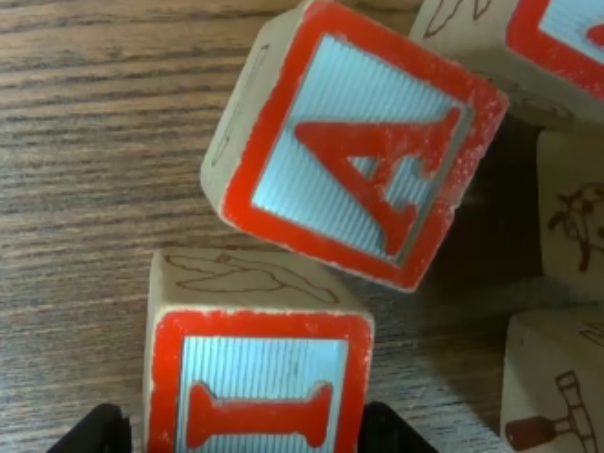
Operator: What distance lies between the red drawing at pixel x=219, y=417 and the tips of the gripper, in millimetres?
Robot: 17
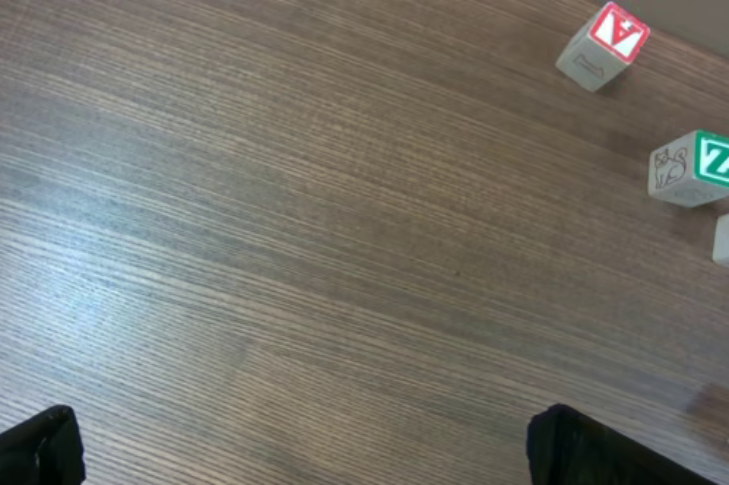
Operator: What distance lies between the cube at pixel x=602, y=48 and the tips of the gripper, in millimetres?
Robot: 279
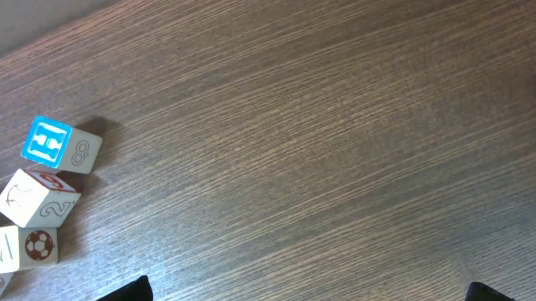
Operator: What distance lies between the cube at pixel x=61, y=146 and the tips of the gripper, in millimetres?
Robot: 213
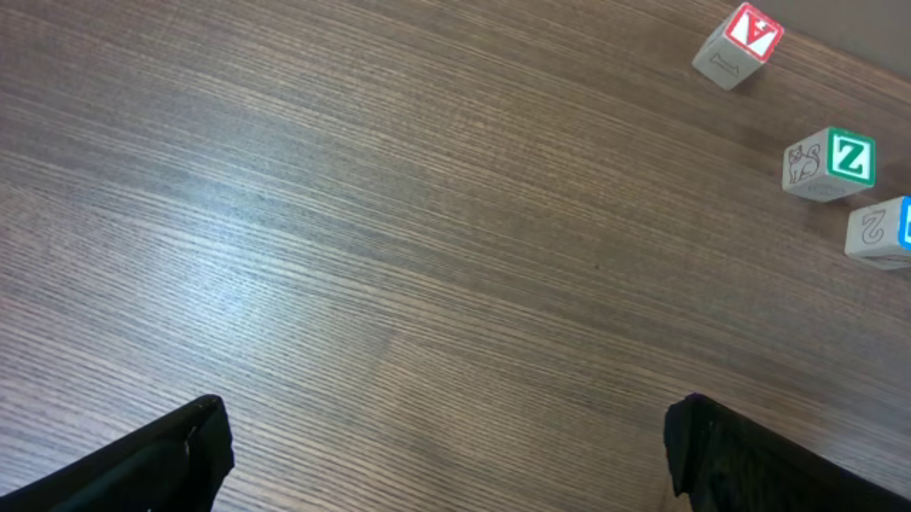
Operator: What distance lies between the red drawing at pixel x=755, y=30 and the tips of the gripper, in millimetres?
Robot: 293
